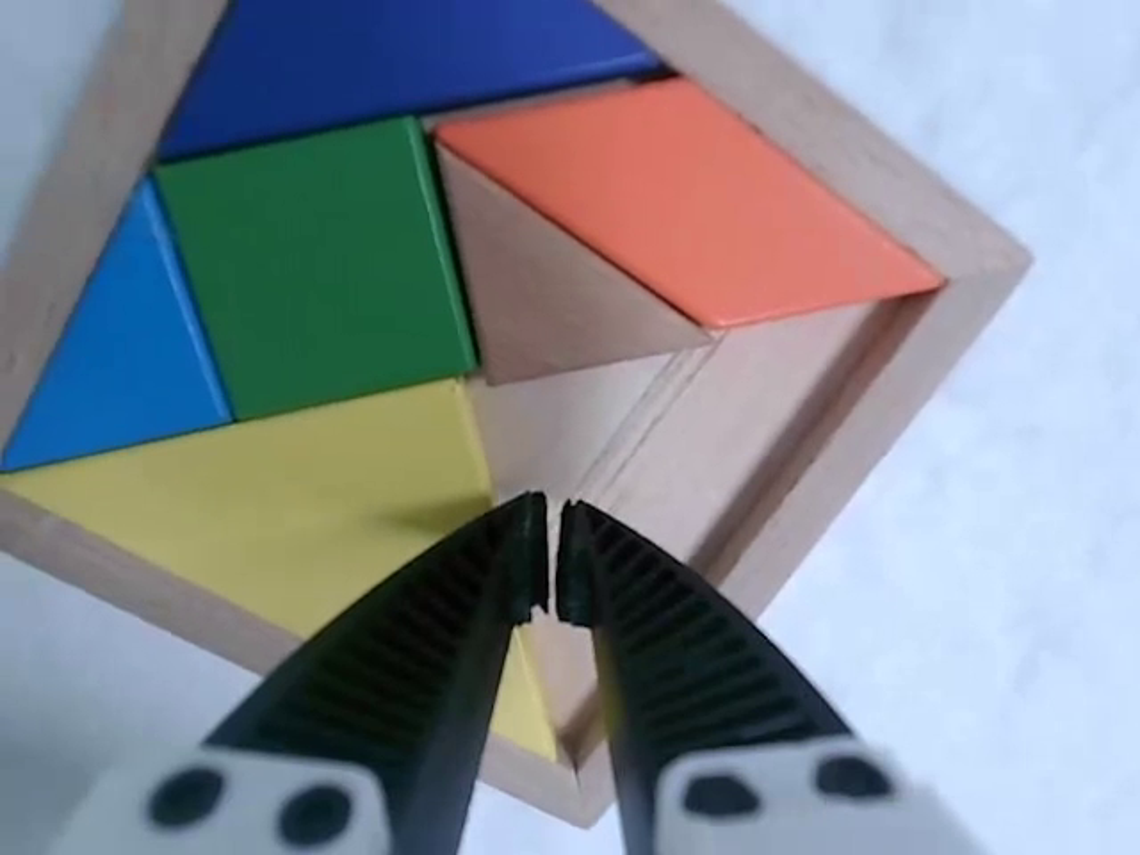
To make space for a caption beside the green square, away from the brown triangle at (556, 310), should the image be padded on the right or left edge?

left

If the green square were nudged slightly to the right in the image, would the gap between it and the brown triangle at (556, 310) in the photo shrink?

yes

